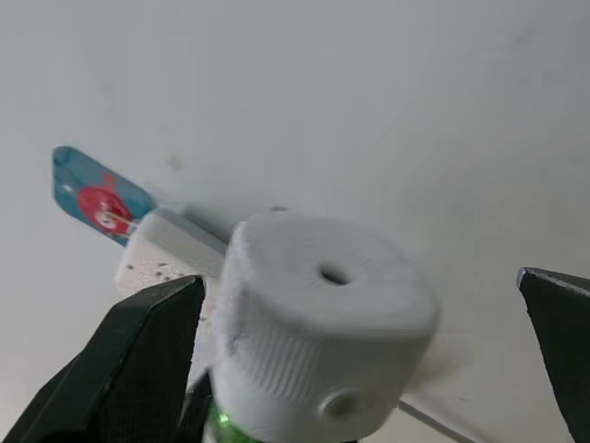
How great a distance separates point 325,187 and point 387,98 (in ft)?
0.213

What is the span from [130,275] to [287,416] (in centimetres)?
25.1

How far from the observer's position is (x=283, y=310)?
87 millimetres

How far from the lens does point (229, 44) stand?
22.0 cm

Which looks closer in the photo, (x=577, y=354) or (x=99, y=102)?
(x=577, y=354)

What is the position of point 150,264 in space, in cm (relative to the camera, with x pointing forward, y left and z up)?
(30.7, 9.4, -2.9)

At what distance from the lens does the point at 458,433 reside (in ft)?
1.219

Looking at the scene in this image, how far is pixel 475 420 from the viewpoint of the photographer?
1.147 feet

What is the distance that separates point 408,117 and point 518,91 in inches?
1.85

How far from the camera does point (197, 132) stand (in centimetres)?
26.5

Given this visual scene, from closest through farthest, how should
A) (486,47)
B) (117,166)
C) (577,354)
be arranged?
(577,354), (486,47), (117,166)

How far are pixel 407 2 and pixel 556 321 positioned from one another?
139 millimetres

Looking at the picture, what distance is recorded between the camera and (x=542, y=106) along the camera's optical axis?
0.180 meters

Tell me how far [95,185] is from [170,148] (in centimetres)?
8.3

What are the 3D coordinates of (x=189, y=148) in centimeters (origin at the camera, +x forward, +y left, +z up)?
(27.6, 6.1, 4.2)

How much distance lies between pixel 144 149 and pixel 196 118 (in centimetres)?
5.4

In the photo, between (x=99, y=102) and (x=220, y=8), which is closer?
(x=220, y=8)

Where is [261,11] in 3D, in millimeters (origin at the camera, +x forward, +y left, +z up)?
(204, 14, 91)

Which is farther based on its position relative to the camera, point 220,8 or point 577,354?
point 220,8

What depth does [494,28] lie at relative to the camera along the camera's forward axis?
17.0cm

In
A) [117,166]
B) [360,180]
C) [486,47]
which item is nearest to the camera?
[486,47]

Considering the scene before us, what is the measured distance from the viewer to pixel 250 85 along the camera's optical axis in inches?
9.07

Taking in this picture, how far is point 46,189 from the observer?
36.3cm
